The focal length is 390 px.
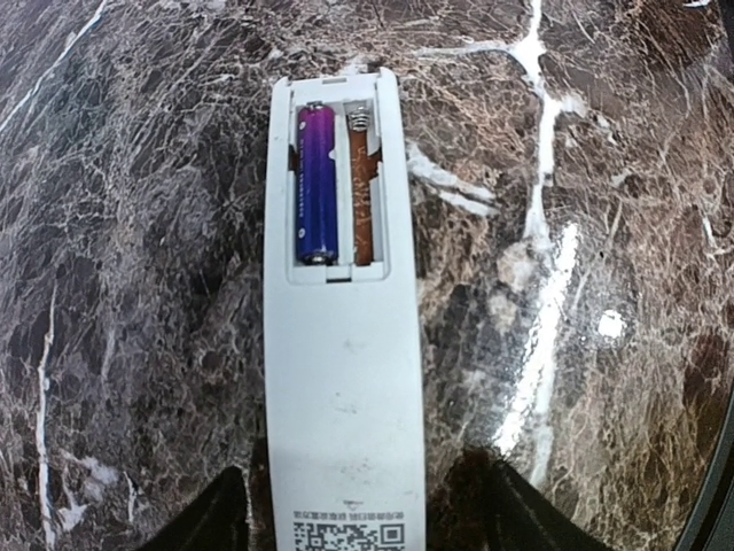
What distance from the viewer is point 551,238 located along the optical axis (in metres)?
0.107

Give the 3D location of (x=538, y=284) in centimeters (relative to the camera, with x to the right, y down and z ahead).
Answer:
(5.2, 0.2, 10.5)

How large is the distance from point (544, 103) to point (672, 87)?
7.1 centimetres

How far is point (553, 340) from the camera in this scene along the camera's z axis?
10.1cm

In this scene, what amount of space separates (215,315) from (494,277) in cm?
8.1

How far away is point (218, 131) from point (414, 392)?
104mm

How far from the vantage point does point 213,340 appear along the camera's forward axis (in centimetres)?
10.9

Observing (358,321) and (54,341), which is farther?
(54,341)

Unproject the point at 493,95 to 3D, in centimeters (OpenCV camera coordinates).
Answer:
(4.6, -6.1, 11.8)

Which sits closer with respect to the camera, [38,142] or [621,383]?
[621,383]

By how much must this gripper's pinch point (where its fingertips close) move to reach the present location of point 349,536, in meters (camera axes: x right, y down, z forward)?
(-0.004, 0.005, -0.017)

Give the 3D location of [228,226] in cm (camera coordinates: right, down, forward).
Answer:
(-3.9, -1.5, 11.6)

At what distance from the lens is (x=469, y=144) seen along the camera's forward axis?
115 mm

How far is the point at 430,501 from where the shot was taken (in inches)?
3.75

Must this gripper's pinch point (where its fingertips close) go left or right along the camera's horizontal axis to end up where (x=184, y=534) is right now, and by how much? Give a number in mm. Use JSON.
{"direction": "left", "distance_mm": 36}

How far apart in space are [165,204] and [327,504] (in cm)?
10.3

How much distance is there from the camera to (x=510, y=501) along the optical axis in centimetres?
7.7

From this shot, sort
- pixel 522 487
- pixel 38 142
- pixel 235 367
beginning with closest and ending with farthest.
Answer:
1. pixel 522 487
2. pixel 235 367
3. pixel 38 142

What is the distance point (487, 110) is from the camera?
11.7cm

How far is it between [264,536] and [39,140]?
18.6 cm

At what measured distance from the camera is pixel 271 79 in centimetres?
12.6

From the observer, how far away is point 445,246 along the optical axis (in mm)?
109

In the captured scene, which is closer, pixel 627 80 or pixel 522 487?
pixel 522 487

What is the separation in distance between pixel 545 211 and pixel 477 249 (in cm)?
2.6

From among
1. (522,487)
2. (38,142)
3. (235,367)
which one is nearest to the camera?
(522,487)

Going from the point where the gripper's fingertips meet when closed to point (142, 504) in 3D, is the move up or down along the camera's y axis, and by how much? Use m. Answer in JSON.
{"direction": "down", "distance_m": 0.020}

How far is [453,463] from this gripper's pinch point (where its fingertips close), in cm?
2.4
